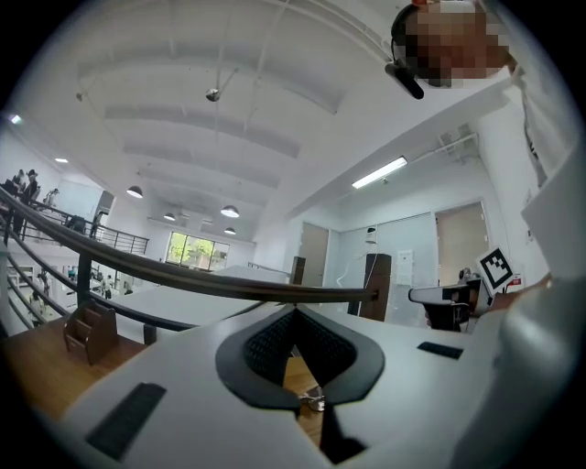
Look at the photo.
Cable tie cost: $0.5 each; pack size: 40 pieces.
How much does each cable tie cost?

Each cable tie costs $0.5.

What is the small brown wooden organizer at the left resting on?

It is resting on a brown wooden surface next to the railing.

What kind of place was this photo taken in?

It was taken on an upper level of a large, white-walled indoor workspace with a high ceiling.

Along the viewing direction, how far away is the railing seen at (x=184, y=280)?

40 cm

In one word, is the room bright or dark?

Bright

